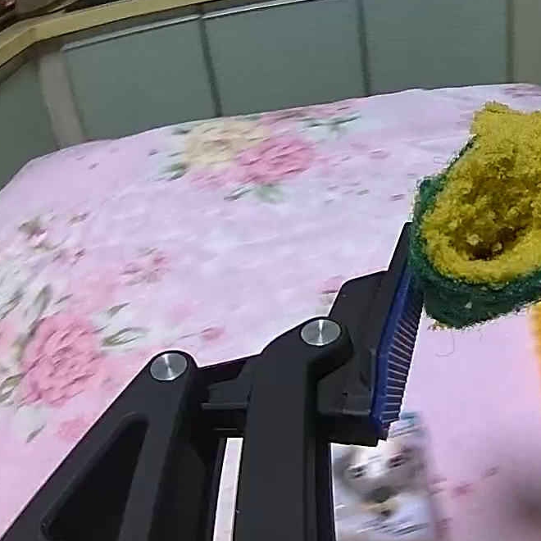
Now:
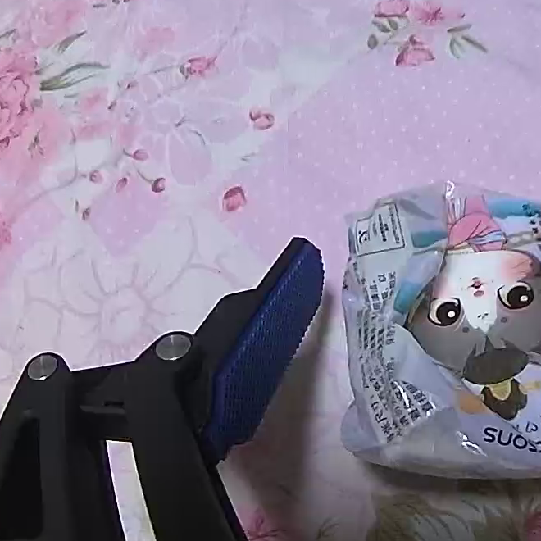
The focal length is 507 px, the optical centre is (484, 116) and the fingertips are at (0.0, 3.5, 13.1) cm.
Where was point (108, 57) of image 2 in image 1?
[148, 324]
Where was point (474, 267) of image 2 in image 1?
[373, 450]
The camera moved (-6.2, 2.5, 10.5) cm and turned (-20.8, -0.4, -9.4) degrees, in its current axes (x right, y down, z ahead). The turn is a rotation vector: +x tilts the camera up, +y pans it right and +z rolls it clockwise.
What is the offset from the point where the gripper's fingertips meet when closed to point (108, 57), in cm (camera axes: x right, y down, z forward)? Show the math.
Match in image 1: (148, 324)
Lens distortion: too large to triangulate
Depth by eye ≈ 17.4 cm
Right of the camera ≈ -16.3 cm
Down from the camera ≈ -2.6 cm
Offset = (right, down, depth) - fingertips = (-16.3, -2.6, 17.4) - (0.0, 3.5, 13.1) = (-16.3, -6.1, 4.3) cm
Would closing now pinch that exact spot? no
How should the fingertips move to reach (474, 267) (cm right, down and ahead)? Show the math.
Match in image 1: (373, 450)
Lens distortion: too large to triangulate
Depth by eye ≈ 11.5 cm
Right of the camera = (x - centre x) * depth / focal length = (474 - 484) * 11.5 / 507 = -0.2 cm
Down from the camera = (y - centre y) * depth / focal length = (267 - 116) * 11.5 / 507 = 3.4 cm
Offset = (right, down, depth) - fingertips = (-0.2, 3.4, 11.5) - (0.0, 3.5, 13.1) = (-0.2, -0.1, -1.6) cm
Would closing now pinch that exact spot? yes
